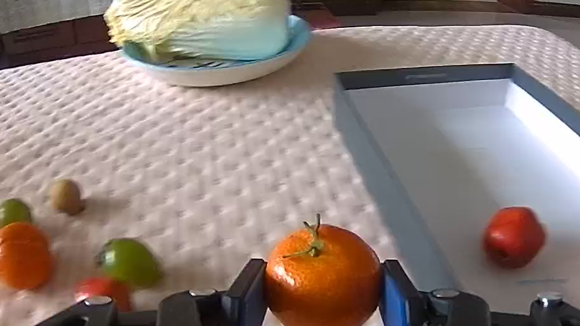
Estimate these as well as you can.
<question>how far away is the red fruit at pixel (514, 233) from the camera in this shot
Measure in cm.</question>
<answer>The depth is 23.6 centimetres.</answer>
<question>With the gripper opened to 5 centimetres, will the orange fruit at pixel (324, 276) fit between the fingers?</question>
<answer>Yes</answer>
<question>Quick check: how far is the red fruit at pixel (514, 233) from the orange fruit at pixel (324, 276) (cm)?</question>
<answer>Somewhere around 14.4 centimetres.</answer>
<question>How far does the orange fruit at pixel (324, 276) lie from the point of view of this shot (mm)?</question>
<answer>Approximately 134 millimetres.</answer>
